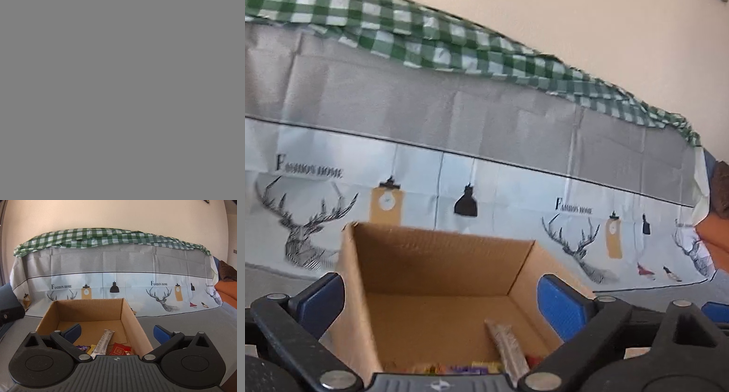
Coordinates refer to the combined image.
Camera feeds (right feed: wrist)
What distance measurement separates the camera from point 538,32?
33.49 inches

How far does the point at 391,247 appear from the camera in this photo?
414 mm

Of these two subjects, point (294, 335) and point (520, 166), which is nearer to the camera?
point (294, 335)

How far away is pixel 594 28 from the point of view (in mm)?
935

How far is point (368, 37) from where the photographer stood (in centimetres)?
54.9

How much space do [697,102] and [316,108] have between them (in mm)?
1498

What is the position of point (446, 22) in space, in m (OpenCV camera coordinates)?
(-0.076, -0.359, 0.652)

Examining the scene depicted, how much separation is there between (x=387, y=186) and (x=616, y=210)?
25.47 inches

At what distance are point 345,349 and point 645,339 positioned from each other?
284 mm

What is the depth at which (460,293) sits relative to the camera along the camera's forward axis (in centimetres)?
49.9

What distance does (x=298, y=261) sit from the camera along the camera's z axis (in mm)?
459

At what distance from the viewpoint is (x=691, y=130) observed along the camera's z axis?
1.170 meters

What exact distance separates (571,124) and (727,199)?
34.91 inches

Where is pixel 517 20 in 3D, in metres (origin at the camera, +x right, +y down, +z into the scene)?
(0.090, -0.450, 0.815)

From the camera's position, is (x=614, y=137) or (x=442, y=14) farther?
(x=614, y=137)

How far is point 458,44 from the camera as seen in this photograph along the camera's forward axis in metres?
0.659

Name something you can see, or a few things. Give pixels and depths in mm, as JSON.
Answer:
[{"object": "silver stick pack", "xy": [508, 343], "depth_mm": 404}]

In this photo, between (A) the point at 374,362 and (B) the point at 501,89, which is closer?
(A) the point at 374,362
